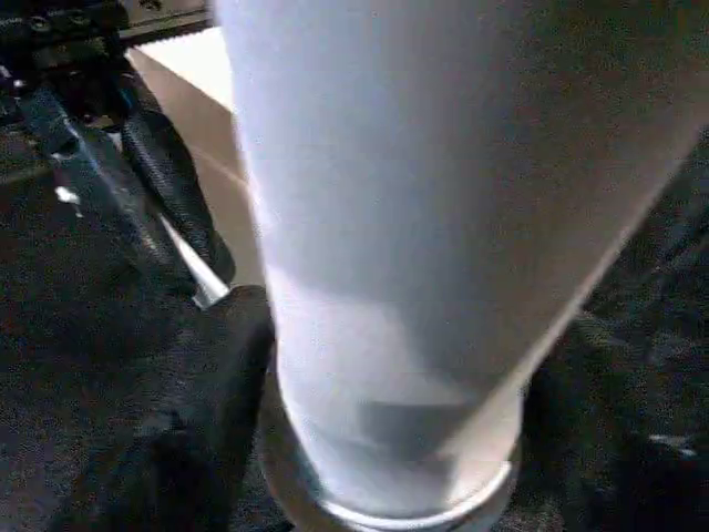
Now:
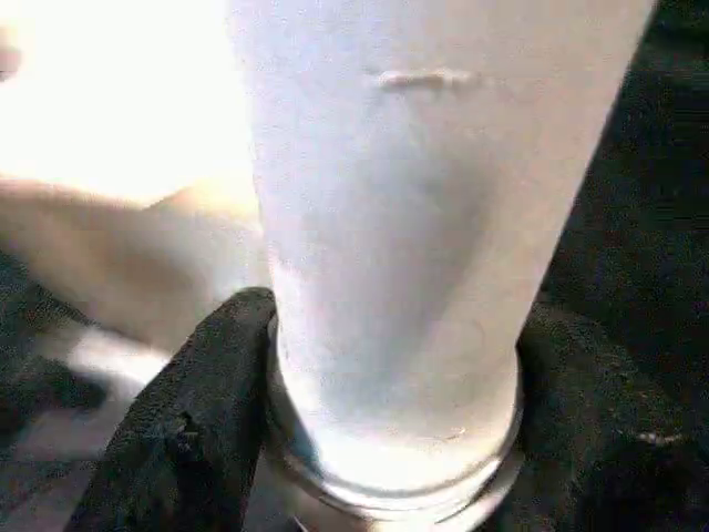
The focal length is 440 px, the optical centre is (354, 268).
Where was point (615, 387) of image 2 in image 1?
on the gripper
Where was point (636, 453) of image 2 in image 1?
on the gripper
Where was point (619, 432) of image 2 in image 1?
on the gripper
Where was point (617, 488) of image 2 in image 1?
on the gripper
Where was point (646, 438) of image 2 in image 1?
on the gripper
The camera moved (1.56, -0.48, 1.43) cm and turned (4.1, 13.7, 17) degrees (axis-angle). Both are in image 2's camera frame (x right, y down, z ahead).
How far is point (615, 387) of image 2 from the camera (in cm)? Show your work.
Match in image 1: it moves with the camera, so can't triangulate
Depth ≈ 6.9 cm
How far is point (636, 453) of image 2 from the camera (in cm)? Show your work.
Match in image 1: it moves with the camera, so can't triangulate
Depth ≈ 6.1 cm
